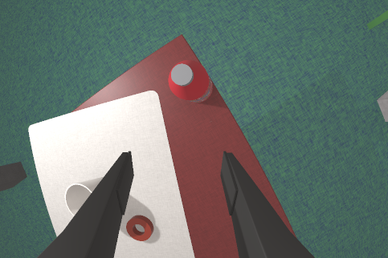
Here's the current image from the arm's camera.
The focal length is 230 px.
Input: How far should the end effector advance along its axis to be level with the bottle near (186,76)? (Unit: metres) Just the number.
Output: 0.207
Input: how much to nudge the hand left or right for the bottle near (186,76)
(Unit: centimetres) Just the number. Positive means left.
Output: -1.2
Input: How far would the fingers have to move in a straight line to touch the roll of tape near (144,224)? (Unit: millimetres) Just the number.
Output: 447
